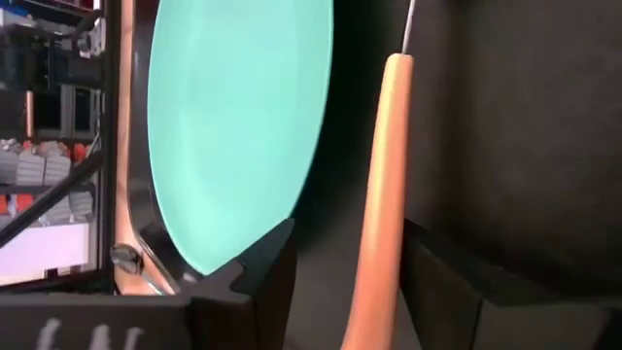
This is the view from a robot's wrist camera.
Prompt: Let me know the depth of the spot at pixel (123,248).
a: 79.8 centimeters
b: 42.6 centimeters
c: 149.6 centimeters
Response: b

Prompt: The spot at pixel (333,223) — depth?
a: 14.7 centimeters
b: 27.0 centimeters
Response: a

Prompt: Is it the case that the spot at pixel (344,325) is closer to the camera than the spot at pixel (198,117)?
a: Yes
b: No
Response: a

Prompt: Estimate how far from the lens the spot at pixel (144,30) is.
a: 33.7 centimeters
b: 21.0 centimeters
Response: a

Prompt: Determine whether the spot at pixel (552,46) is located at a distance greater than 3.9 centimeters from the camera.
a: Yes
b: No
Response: a

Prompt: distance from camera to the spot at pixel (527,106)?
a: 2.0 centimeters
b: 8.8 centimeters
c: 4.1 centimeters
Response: b

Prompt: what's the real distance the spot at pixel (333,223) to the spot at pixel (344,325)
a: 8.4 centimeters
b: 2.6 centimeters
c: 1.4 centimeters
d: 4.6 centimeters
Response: d

